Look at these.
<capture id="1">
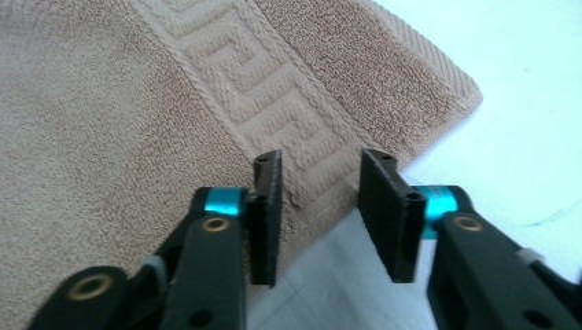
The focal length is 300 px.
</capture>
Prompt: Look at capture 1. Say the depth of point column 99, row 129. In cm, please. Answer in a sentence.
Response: Measured from the camera, point column 99, row 129 is 13.8 centimetres away.

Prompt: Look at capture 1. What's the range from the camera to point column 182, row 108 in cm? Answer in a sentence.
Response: The picture puts point column 182, row 108 at a depth of 13.6 centimetres.

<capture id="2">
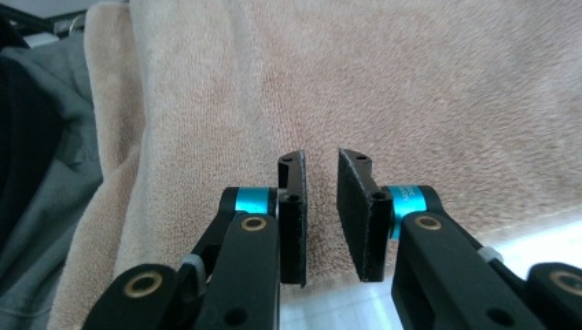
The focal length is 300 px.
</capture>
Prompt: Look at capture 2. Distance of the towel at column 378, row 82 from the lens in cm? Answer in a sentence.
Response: The range from the camera to the towel at column 378, row 82 is 17.3 centimetres.

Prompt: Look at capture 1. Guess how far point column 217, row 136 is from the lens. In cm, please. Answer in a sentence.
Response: The camera sees point column 217, row 136 at a depth of 12.8 centimetres.

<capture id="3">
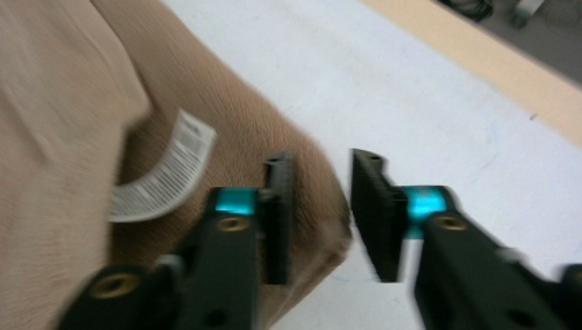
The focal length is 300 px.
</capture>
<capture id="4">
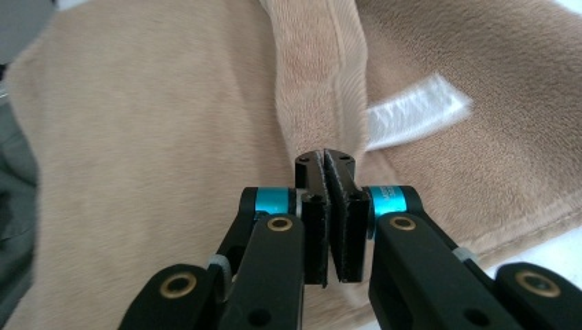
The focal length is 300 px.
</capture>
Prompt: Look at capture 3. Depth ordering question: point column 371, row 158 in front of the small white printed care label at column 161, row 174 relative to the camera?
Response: Yes

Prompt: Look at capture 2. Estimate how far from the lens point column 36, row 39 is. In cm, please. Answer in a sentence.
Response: Point column 36, row 39 has a depth from the camera of 111.6 centimetres.

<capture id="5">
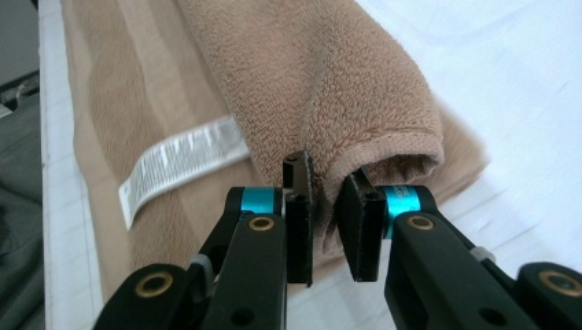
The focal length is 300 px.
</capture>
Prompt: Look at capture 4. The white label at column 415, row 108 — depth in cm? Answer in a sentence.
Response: Along the camera's viewing axis, the white label at column 415, row 108 is 18.0 centimetres out.

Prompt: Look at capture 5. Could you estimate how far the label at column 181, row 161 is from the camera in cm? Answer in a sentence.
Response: The camera's distance to the label at column 181, row 161 comes out to 17.5 centimetres.

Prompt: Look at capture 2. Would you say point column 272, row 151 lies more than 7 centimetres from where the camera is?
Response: Yes

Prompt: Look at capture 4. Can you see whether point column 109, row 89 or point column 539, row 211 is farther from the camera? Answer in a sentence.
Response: Out of point column 109, row 89 and point column 539, row 211, the one further from the camera is point column 109, row 89.

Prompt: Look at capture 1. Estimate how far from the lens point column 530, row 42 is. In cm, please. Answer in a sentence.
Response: The distance from the camera to point column 530, row 42 is 14.2 centimetres.

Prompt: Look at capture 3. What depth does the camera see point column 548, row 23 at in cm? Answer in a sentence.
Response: The picture puts point column 548, row 23 at a depth of 116.9 centimetres.

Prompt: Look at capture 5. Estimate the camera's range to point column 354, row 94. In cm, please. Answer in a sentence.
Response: Point column 354, row 94 has a depth from the camera of 11.0 centimetres.

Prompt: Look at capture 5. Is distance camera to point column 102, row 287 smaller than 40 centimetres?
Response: Yes

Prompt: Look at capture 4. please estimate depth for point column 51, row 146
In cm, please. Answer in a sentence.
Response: The z-distance from the camera to point column 51, row 146 is 21.3 centimetres.

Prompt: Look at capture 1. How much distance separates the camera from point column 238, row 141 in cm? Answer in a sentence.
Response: In camera coordinates, point column 238, row 141 has a depth of 12.6 centimetres.

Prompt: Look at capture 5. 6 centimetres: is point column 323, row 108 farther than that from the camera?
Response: Yes

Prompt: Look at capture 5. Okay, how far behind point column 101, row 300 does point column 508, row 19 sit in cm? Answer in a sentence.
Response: Point column 508, row 19 is farther from the camera than point column 101, row 300 by 3.5 centimetres.

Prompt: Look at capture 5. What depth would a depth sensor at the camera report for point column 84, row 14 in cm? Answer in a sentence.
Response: Measured from the camera, point column 84, row 14 is 27.9 centimetres away.

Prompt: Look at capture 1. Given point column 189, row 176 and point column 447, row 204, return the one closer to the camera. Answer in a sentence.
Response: Point column 189, row 176 and point column 447, row 204 differ in depth, and the closer of them is point column 447, row 204.

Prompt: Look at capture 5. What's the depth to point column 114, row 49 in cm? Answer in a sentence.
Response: Point column 114, row 49 is at a depth of 24.7 centimetres.

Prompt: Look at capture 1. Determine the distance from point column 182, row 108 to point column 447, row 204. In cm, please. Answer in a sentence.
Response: A straight line from point column 182, row 108 to point column 447, row 204 would be 11.3 centimetres long.

